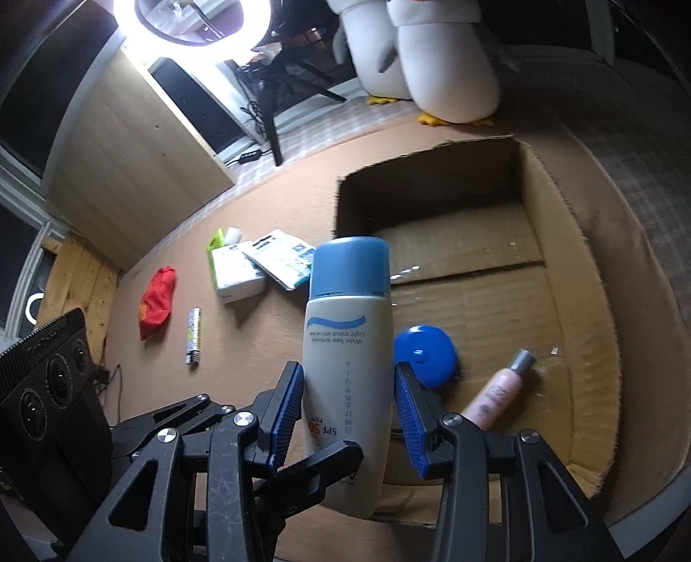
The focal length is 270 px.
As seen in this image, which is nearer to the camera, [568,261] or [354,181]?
[568,261]

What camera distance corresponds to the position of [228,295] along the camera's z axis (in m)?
0.278

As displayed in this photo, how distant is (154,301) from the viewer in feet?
1.215

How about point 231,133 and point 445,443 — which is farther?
point 231,133

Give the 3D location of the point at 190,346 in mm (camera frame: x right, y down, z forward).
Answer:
(-215, 65, 318)

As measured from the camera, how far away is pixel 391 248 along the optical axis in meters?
0.239

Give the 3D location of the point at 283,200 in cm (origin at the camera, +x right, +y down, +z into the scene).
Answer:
(-8.9, -14.0, 35.3)

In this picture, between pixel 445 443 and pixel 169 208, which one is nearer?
pixel 445 443

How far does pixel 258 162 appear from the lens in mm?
454

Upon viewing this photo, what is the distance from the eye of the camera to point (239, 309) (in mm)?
310

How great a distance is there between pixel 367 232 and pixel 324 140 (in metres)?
0.240

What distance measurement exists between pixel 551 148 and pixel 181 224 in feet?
2.308

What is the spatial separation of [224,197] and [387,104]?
0.346 meters

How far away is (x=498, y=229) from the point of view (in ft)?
0.649

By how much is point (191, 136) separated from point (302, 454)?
1.702 feet

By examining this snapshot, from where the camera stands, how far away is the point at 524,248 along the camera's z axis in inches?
7.15

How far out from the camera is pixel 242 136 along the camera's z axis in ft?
1.632
